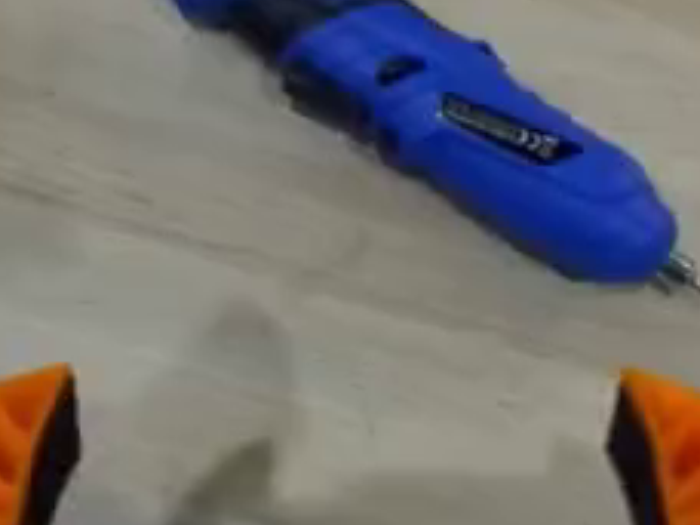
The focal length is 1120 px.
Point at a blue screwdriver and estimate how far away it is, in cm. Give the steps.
Location: (425, 99)
Edge pixels: (406, 173), (487, 47)
Span in the image = √((487 - 406)² + (173 - 47)²) = 150 px
Actual span ≈ 5.4 cm
Depth = focal length × actual span / span in the image = 1120 × 5.4 / 150 = 40.3 cm
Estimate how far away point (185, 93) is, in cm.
43.3
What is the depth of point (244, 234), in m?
0.427
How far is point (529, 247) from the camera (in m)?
0.415
